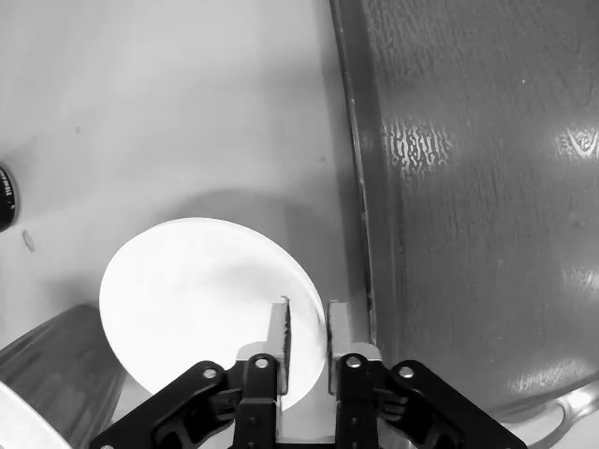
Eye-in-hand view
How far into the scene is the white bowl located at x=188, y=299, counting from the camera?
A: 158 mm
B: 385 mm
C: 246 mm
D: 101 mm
A: 158 mm
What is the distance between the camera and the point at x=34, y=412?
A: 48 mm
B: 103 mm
B: 103 mm
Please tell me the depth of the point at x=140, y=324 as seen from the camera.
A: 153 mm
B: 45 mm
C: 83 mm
A: 153 mm
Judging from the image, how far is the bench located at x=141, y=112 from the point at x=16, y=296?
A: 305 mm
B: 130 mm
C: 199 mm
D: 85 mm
C: 199 mm
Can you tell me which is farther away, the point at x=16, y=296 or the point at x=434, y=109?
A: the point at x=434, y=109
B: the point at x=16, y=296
B: the point at x=16, y=296
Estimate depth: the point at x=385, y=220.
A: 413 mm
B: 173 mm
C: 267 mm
B: 173 mm
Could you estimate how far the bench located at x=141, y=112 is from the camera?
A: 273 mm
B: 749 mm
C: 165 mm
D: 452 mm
C: 165 mm
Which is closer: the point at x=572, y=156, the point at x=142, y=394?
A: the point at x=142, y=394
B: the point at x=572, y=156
B: the point at x=572, y=156
